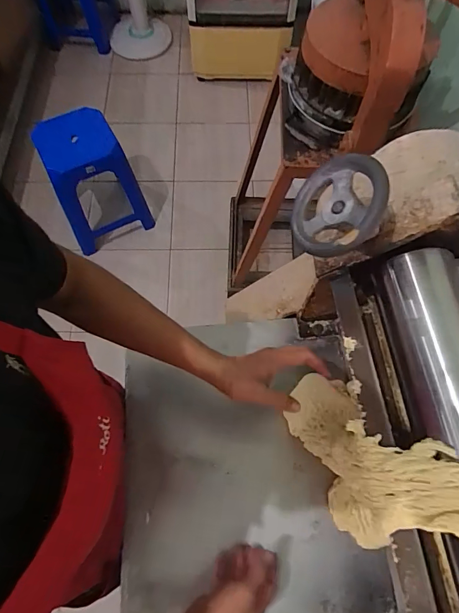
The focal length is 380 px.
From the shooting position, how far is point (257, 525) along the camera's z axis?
664 millimetres

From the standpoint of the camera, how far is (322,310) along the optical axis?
759 mm

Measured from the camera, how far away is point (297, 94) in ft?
3.13

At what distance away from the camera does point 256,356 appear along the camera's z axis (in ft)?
1.79

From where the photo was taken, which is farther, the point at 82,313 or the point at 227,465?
the point at 227,465

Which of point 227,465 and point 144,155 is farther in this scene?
point 144,155

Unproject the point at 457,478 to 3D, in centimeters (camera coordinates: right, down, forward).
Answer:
(23.8, 18.0, 39.3)

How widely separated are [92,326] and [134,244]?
1.35 metres

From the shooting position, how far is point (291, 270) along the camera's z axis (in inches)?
32.03

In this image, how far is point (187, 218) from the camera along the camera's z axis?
1.89 meters

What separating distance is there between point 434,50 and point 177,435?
1098mm

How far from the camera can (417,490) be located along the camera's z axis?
0.41 m

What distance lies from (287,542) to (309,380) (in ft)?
0.93

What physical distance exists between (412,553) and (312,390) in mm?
326

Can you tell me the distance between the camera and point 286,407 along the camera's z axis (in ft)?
1.73

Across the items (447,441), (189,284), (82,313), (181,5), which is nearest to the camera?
(447,441)

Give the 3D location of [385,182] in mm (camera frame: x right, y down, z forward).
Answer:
(166, -132, 401)

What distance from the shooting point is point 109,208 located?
6.817 ft

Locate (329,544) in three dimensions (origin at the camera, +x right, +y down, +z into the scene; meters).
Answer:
(0.172, 0.407, 0.646)

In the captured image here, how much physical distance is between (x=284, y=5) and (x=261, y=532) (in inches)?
95.91

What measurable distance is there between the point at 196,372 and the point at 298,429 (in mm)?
250

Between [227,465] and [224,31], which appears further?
[224,31]

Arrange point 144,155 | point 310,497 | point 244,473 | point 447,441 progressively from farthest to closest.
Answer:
point 144,155
point 244,473
point 310,497
point 447,441
